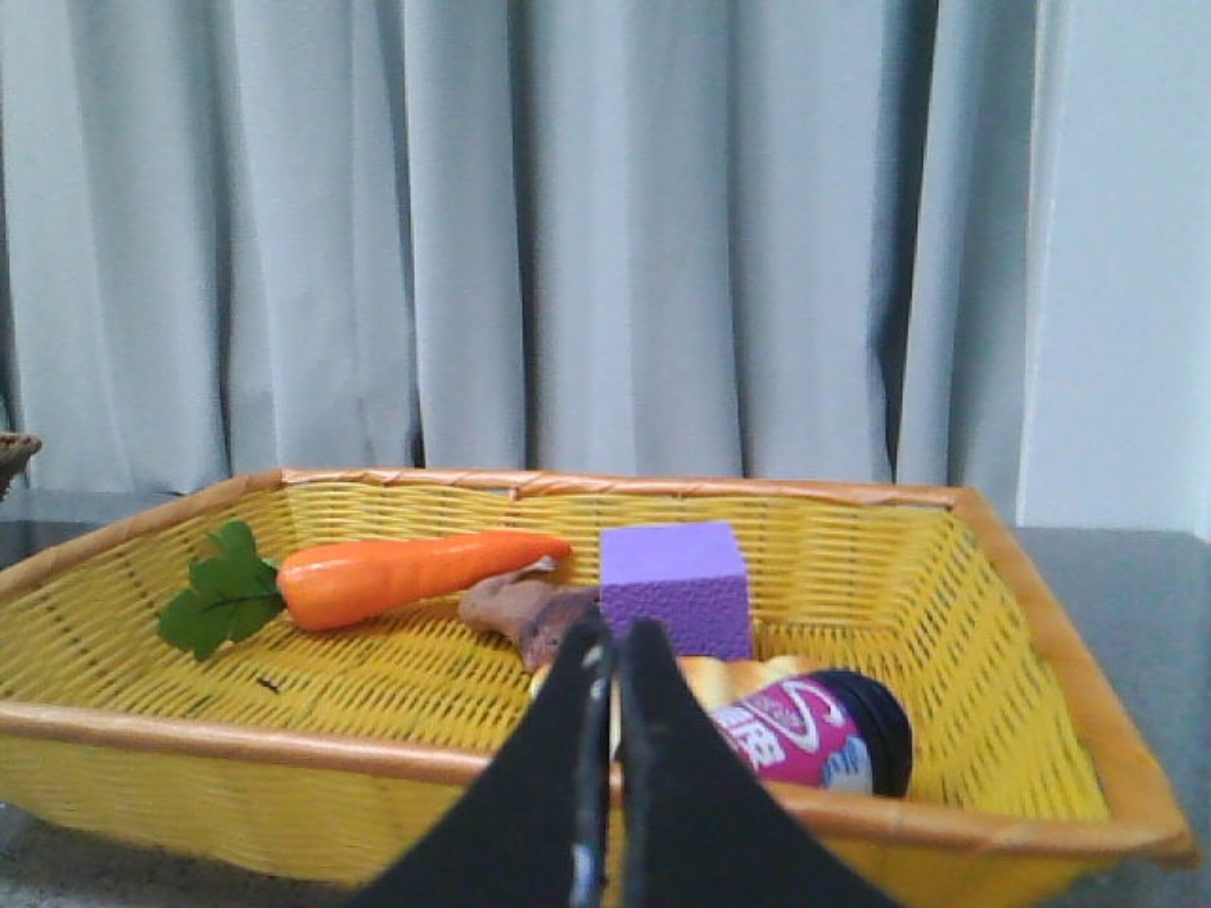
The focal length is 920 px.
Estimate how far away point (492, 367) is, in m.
0.672
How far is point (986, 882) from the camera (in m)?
0.205
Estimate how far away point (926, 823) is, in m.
0.191
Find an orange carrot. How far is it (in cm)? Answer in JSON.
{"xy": [337, 585], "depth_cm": 44.1}
